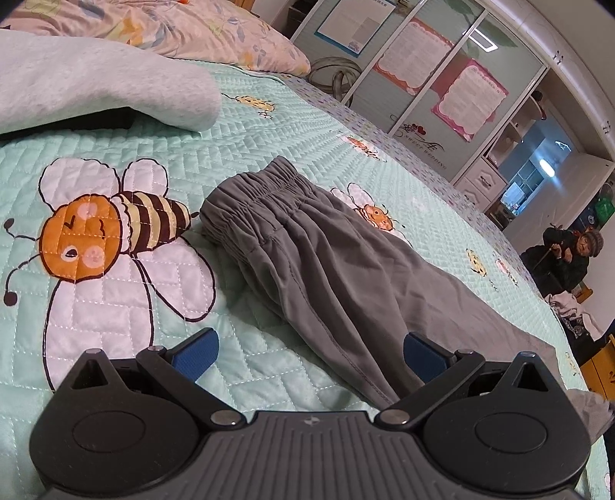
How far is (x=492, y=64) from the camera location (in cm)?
157.7

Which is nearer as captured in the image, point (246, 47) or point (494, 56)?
point (246, 47)

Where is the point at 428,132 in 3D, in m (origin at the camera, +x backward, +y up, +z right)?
(-2.087, 1.114, 0.986)

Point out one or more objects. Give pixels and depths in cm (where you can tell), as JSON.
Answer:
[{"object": "seated person", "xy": [565, 254]}, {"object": "grey trousers", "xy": [308, 246], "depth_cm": 17.0}, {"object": "mint quilted bedspread", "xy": [269, 134], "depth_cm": 39.5}]

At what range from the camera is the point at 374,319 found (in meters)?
0.17

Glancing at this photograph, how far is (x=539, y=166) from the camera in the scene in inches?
97.59

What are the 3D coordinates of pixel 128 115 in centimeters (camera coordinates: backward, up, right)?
(-21.2, 14.6, -17.9)

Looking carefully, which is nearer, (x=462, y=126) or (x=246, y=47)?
(x=246, y=47)

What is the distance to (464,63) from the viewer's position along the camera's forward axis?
1.67 metres

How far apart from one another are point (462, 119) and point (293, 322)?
252.4 cm

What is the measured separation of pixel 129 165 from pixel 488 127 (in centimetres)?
261.9

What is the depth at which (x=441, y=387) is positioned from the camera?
0.07m

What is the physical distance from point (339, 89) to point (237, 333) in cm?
244.8

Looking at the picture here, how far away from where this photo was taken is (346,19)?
1698mm

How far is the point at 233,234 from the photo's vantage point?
163 mm

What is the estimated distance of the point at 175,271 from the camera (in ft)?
0.50

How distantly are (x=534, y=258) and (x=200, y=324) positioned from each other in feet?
7.89

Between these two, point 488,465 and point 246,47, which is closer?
point 488,465
